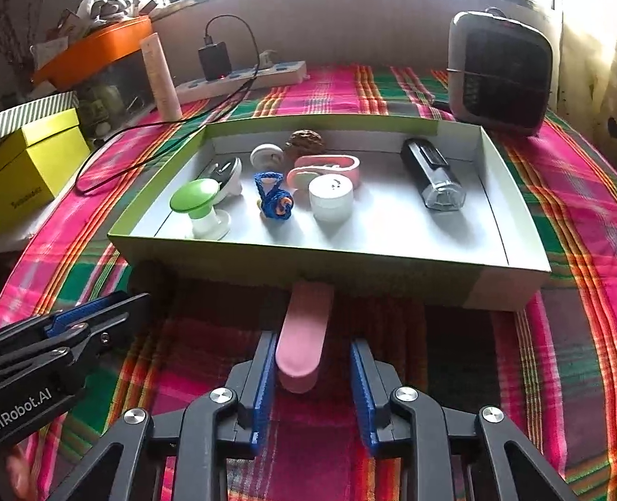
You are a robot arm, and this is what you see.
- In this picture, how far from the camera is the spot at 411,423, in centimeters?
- The camera is separated from the spot at 411,423 by 6.6 cm.
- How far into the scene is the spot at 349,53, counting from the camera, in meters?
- From where the picture was taken, the spot at 349,53 is about 0.487 m away.
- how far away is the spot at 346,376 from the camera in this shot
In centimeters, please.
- The estimated depth of the spot at 346,376 from the camera is 11.8 cm.
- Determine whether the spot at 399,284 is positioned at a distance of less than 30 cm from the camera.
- yep
